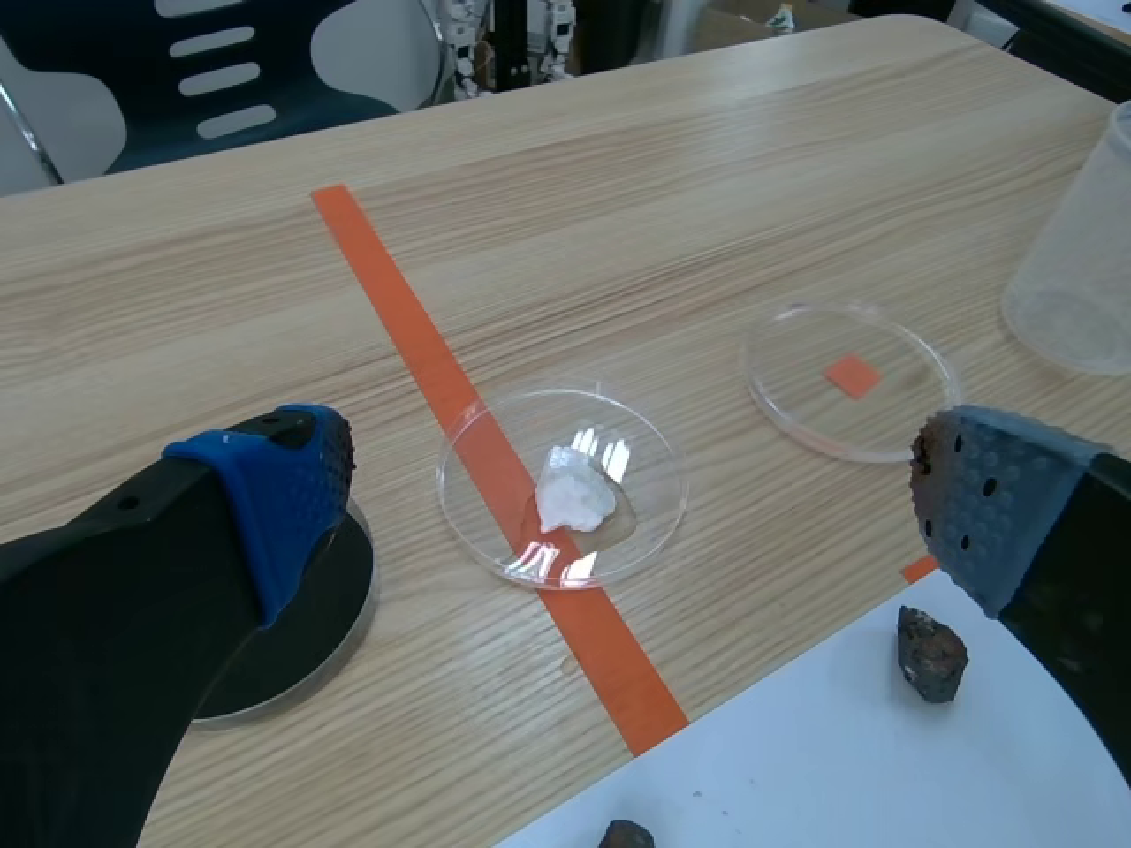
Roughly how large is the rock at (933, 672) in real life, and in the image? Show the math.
Physical size ~ 2.5 cm
Edges: (933, 620), (933, 702)
Apparent size = 702 - 620 = 82 px
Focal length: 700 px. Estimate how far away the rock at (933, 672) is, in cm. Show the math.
Distance from the camera = focal length * physical size / apparent size = 700 * 2.5 / 82 = 21.3 cm
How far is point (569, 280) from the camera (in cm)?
33.7
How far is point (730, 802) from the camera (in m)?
0.193
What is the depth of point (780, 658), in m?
0.222
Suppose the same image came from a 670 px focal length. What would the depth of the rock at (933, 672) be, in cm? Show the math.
Distance from the camera = focal length * physical size / apparent size = 670 * 2.5 / 82 = 20.4 cm
